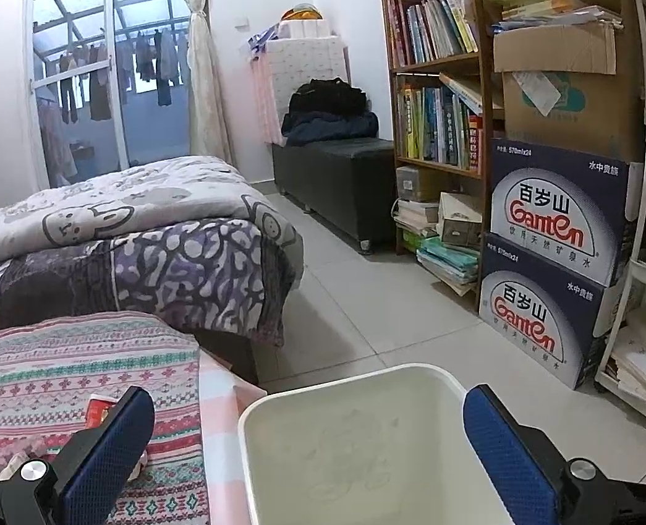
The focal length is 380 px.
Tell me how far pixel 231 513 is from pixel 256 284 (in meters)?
0.442

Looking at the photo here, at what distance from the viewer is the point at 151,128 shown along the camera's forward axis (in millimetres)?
2395

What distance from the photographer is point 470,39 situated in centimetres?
78.6

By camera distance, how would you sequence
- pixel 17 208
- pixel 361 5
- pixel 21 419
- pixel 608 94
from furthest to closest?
pixel 361 5, pixel 17 208, pixel 608 94, pixel 21 419

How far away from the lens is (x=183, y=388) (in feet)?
1.252

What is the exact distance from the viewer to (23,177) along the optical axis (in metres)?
2.094

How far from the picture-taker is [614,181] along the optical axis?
0.510 m

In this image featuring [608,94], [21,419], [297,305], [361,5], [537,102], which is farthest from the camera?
[361,5]

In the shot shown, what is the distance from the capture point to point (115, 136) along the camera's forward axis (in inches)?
91.41

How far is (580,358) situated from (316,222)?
4.635 feet

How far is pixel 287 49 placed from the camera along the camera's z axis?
1.940m

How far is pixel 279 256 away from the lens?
74.1cm

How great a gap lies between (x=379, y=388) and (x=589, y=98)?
0.619 meters

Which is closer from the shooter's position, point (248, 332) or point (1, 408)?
point (1, 408)

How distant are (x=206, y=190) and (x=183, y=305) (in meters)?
0.275

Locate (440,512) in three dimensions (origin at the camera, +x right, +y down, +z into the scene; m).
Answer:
(0.151, 0.310, 0.387)

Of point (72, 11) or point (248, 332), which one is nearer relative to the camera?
point (248, 332)

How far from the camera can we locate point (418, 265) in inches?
51.47

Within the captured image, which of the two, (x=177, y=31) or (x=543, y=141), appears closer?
(x=543, y=141)

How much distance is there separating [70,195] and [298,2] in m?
2.081

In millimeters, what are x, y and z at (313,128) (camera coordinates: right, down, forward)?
(-47, -678, 1847)

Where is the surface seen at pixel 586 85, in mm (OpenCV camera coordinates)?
(474, -326, 509)

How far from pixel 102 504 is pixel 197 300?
0.571 meters
